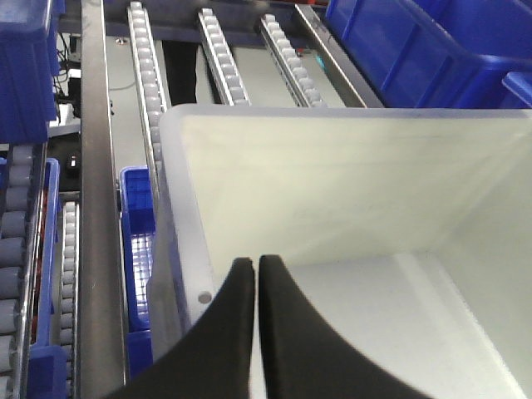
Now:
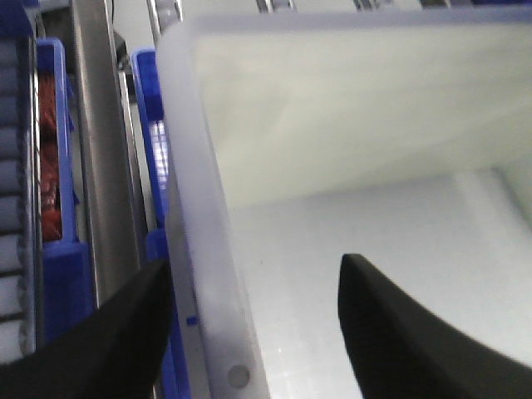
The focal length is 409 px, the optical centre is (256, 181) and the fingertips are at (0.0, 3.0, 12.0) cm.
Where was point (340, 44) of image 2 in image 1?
[284, 126]
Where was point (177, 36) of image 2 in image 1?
[170, 113]
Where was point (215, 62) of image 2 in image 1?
[195, 134]
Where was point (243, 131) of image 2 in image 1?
[215, 194]
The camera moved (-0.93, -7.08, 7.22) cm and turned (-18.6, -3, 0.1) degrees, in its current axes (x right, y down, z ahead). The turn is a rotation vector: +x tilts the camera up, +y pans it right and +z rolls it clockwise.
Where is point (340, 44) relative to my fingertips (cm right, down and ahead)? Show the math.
In image 1: (284, 126)
Lens distortion: small
With the camera's turn undone = (284, 126) rotated by (18.6, 3, -0.1) degrees = (310, -22)
Shift in y = -22 − 44 = -66 px
Pixels from centre = -22 − 181 = -203 px
Depth = (focal length × move down − pixels from centre × move ahead) / shift = (409 × (-7.08) − (-203) × 7.22) / (-66) = (-2895.72 − (-1465.66)) / (-66) = -1430.06 / (-66) = 21.7 cm
Right of the camera = (x − centre x) × depth / focal length = (340 − 256) × 21.7 / 409 = 4.5 cm
Down from the camera = (y − centre y) × depth / focal length = (44 − 181) × 21.7 / 409 = -7.3 cm
Offset = (right, down, depth) − fingertips = (4.5, -7.3, 21.7) − (0.0, 3.0, 12.0) = (4.5, -10.3, 9.7) cm
Between the fingers? no
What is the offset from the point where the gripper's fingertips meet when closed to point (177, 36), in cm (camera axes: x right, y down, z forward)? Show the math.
In image 1: (170, 113)
Lens distortion: small
With the camera's turn undone = (170, 113) rotated by (18.6, 3, -0.1) degrees = (183, -35)
Shift in y = -35 − 36 = -71 px
Pixels from centre = -35 − 181 = -216 px
Depth = (focal length × move down − pixels from centre × move ahead) / shift = (409 × (-7.08) − (-216) × 7.22) / (-71) = (-2895.72 − (-1559.52)) / (-71) = -1336.2 / (-71) = 18.8 cm
Right of the camera = (x − centre x) × depth / focal length = (177 − 256) × 18.8 / 409 = -3.6 cm
Down from the camera = (y − centre y) × depth / focal length = (36 − 181) × 18.8 / 409 = -6.7 cm
Offset = (right, down, depth) − fingertips = (-3.6, -6.7, 18.8) − (0.0, 3.0, 12.0) = (-3.6, -9.7, 6.8) cm
Between the fingers? no
